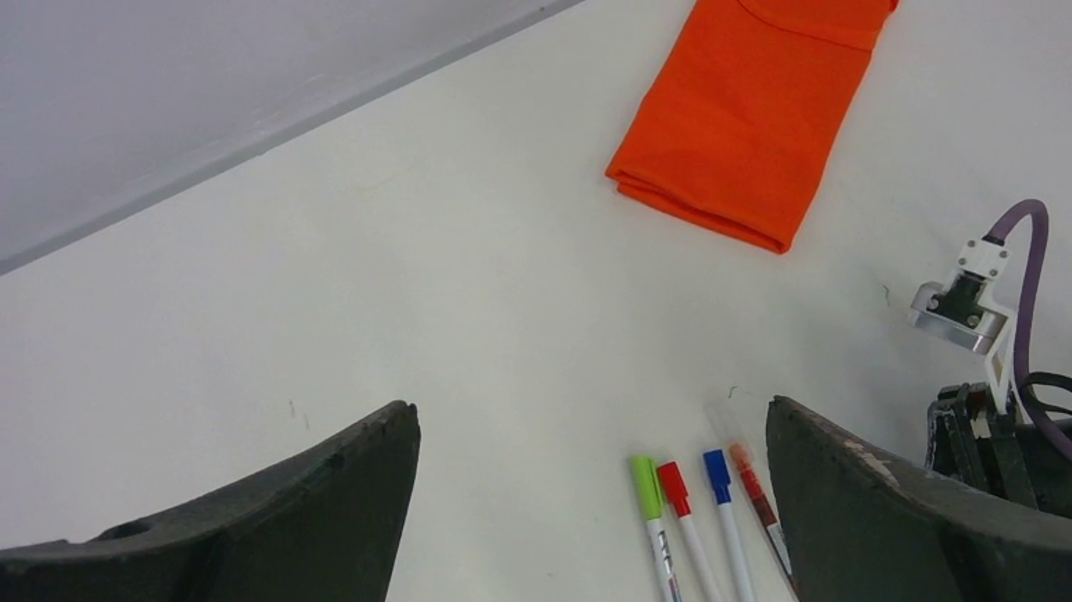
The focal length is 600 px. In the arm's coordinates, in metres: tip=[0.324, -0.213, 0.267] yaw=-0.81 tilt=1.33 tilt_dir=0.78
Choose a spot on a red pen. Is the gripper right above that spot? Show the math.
Red pen: pixel (693, 542)
Spot straight below the gripper: (627, 537)
Error right in the image ≈ 0.040 m
Error up in the image ≈ -0.005 m
Image right, in the arm's axes = (cos(yaw), sin(yaw)) = (cos(-0.81), sin(-0.81)) = (0.689, -0.724)
Image up, in the arm's axes = (-sin(yaw), cos(yaw)) = (0.724, 0.689)
Move = error right * image right + error up * image up = 0.040 * (0.689, -0.724) + (-0.005) * (0.724, 0.689) = (0.024, -0.032) m
Goal = tip + move = (0.324, -0.213) + (0.024, -0.032) = (0.348, -0.245) m
Distance to move = sqrt(0.024^2 + (-0.032)^2) = 0.040 m
Lined up (within 0.02 m)? 0.040 >= 0.02, so no
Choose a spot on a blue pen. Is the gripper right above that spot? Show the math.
Blue pen: pixel (730, 542)
Spot straight below the gripper: (627, 537)
Error right in the image ≈ 0.062 m
Error up in the image ≈ -0.006 m
Image right, in the arm's axes = (cos(yaw), sin(yaw)) = (cos(-0.81), sin(-0.81)) = (0.689, -0.724)
Image up, in the arm's axes = (-sin(yaw), cos(yaw)) = (0.724, 0.689)
Move = error right * image right + error up * image up = 0.062 * (0.689, -0.724) + (-0.006) * (0.724, 0.689) = (0.038, -0.049) m
Goal = tip + move = (0.324, -0.213) + (0.038, -0.049) = (0.362, -0.262) m
Distance to move = sqrt(0.038^2 + (-0.049)^2) = 0.062 m
Lined up (within 0.02 m)? 0.062 >= 0.02, so no
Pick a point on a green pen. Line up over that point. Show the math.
Green pen: pixel (655, 542)
Spot straight below the gripper: (627, 537)
Error right in the image ≈ 0.018 m
Error up in the image ≈ -0.005 m
Image right, in the arm's axes = (cos(yaw), sin(yaw)) = (cos(-0.81), sin(-0.81)) = (0.689, -0.724)
Image up, in the arm's axes = (-sin(yaw), cos(yaw)) = (0.724, 0.689)
Move = error right * image right + error up * image up = 0.018 * (0.689, -0.724) + (-0.005) * (0.724, 0.689) = (0.009, -0.016) m
Goal = tip + move = (0.324, -0.213) + (0.009, -0.016) = (0.333, -0.229) m
Distance to move = sqrt(0.009^2 + (-0.016)^2) = 0.018 m
Already lined up (within 0.02 m)? 0.018 < 0.02, so yes
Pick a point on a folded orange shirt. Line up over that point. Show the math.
Folded orange shirt: pixel (751, 110)
Spot straight below the gripper: (627, 537)
Error right in the image ≈ 0.111 m
Error up in the image ≈ 0.321 m
Image right, in the arm's axes = (cos(yaw), sin(yaw)) = (cos(-0.81), sin(-0.81)) = (0.689, -0.724)
Image up, in the arm's axes = (-sin(yaw), cos(yaw)) = (0.724, 0.689)
Move = error right * image right + error up * image up = 0.111 * (0.689, -0.724) + 0.321 * (0.724, 0.689) = (0.309, 0.141) m
Goal = tip + move = (0.324, -0.213) + (0.309, 0.141) = (0.633, -0.072) m
Distance to move = sqrt(0.309^2 + 0.141^2) = 0.340 m
Already lined up (within 0.02 m)? 0.340 >= 0.02, so no
